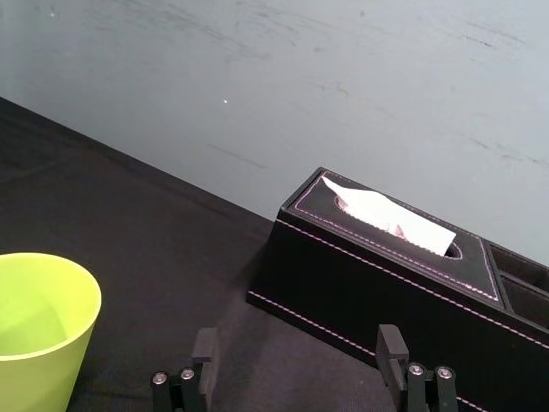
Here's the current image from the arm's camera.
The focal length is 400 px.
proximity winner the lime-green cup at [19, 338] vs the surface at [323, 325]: The lime-green cup at [19, 338]
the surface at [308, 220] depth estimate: 290 mm
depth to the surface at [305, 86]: 663 mm
